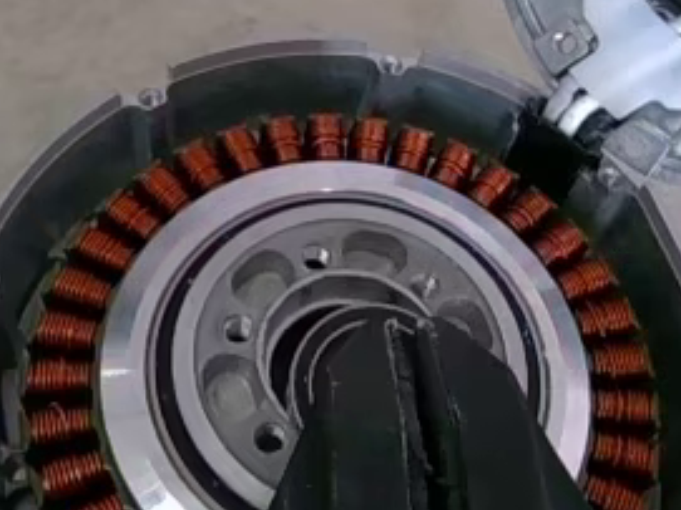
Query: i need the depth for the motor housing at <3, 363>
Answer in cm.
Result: 11.2 cm
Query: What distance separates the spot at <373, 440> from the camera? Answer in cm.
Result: 7.7 cm
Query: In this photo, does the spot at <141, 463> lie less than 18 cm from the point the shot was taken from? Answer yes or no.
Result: Yes
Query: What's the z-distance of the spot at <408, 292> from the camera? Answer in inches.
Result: 4.5 in
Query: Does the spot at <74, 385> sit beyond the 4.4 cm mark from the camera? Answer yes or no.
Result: Yes
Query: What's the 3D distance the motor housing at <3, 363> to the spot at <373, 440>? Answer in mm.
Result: 54 mm
